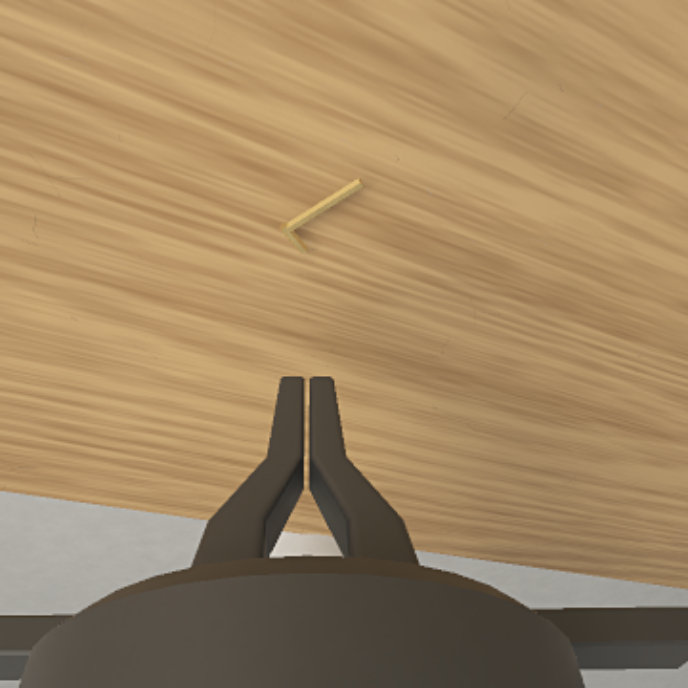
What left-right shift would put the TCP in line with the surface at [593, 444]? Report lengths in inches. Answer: Right: 6.5 in.
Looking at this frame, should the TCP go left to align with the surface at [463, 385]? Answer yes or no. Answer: No.
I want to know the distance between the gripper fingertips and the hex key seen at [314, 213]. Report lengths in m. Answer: 0.098 m.
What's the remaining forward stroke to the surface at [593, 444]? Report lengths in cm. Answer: 11.1 cm.
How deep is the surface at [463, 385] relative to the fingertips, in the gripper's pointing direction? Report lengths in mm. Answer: 105 mm.
